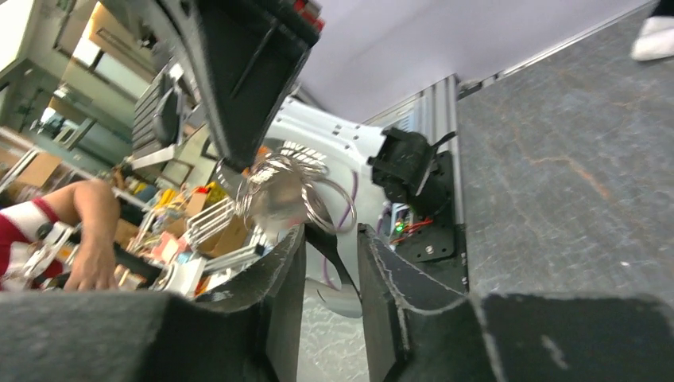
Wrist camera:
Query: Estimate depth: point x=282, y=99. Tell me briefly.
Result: About 18.9 cm from the camera.
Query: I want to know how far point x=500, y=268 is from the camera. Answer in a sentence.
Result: It's roughly 42.2 cm from the lens.
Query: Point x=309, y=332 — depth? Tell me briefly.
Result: About 58.4 cm from the camera.
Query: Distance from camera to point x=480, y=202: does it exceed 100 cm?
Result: No
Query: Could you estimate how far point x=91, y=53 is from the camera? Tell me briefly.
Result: 436.2 cm.
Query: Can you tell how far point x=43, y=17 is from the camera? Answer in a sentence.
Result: I'd estimate 404.7 cm.
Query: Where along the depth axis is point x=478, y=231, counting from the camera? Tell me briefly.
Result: About 47.0 cm from the camera.
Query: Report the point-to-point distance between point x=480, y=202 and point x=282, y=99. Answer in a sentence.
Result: That's roughly 39.3 cm.
